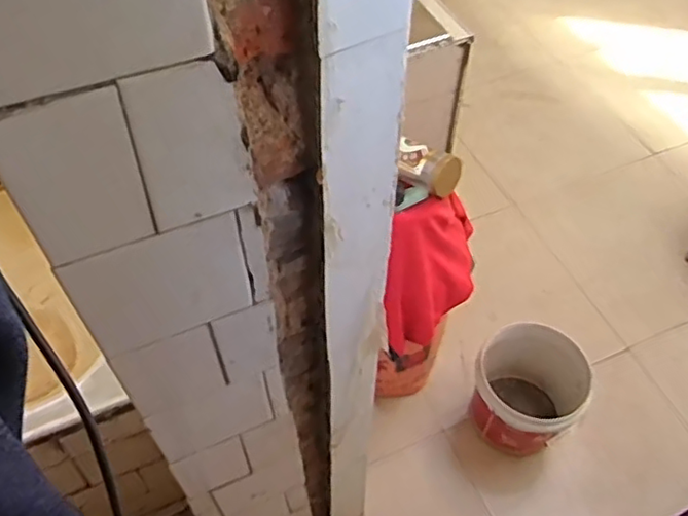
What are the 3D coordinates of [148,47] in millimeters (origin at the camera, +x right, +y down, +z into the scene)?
(-120, -129, 398)

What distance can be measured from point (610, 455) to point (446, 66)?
119.4 cm

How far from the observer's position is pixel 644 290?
2223 millimetres

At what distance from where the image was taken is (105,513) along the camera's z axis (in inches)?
58.07

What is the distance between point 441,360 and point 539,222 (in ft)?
2.48

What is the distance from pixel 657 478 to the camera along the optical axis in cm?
182.2

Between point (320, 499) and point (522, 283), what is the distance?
1.05 meters

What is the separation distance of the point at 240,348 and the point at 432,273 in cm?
75.3

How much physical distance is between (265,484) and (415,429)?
2.372 feet

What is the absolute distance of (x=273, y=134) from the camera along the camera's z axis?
1.736 feet

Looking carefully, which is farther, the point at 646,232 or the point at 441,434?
the point at 646,232

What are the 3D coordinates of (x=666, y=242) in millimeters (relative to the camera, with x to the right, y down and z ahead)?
(1155, -57, 2318)

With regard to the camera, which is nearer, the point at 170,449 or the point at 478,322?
the point at 170,449

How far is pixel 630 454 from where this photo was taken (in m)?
1.86

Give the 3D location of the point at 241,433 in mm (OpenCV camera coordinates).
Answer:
(-147, 251, 928)

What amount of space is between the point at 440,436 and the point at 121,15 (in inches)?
61.61

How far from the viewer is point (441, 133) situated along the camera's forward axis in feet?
5.59

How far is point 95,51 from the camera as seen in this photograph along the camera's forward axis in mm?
385

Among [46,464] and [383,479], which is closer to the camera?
[46,464]

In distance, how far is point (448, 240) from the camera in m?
1.42

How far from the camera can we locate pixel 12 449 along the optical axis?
18.4 cm

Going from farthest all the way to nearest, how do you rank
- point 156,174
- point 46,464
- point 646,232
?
point 646,232 > point 46,464 > point 156,174

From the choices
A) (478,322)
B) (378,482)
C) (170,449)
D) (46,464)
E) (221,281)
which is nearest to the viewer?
(221,281)
